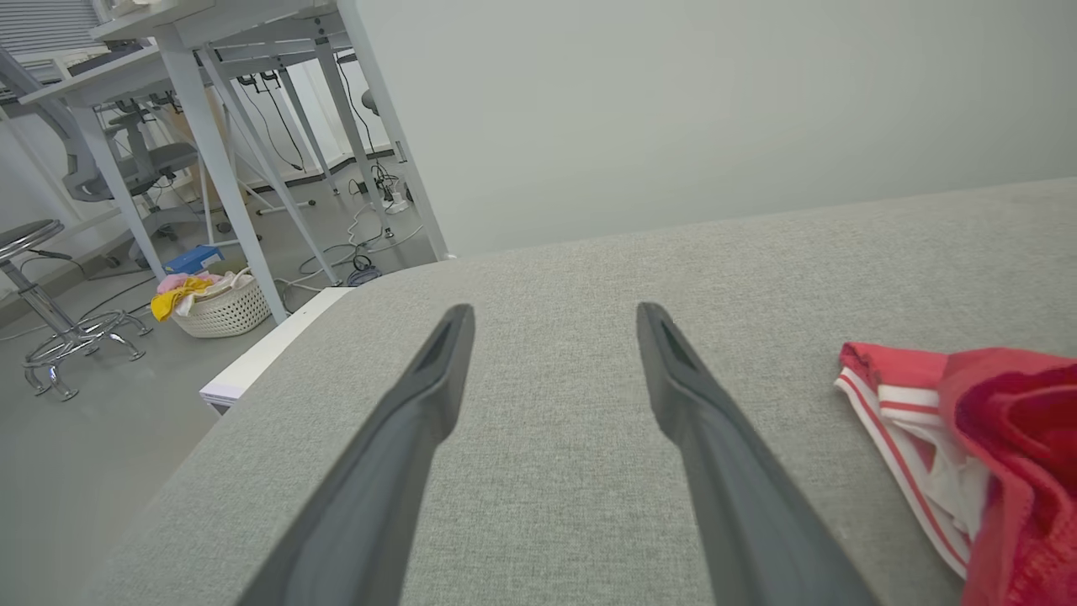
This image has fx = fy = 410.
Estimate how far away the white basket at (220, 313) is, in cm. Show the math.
Physical size ≈ 12.9 cm
Edges: (214, 297), (229, 336)
Apparent size = √((229 - 214)² + (336 - 297)²) = 42 px
Distance from the camera = focal length × physical size / apparent size = 410 × 12.9 / 42 = 125.9 cm
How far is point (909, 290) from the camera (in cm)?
26.1
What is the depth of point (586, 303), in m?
0.333
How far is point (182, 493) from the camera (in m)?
0.282
